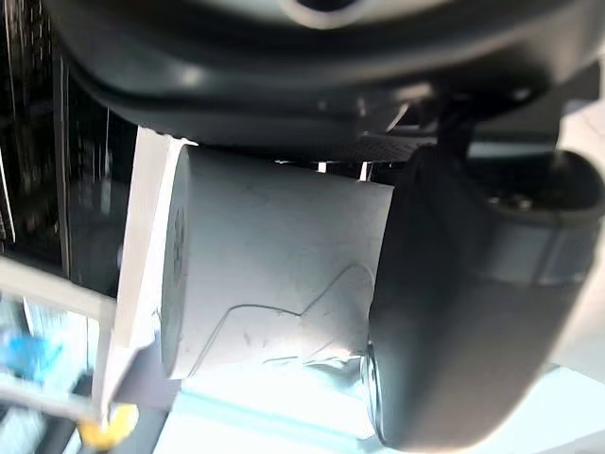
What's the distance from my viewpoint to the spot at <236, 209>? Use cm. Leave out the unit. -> 6.9
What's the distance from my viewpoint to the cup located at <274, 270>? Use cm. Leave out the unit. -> 7.1
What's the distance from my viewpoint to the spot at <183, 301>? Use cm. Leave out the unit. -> 6.6
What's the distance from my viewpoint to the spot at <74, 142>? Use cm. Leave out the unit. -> 39.7
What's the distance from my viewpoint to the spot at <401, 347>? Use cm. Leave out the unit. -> 6.1
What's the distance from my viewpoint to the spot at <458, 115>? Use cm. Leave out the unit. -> 4.6
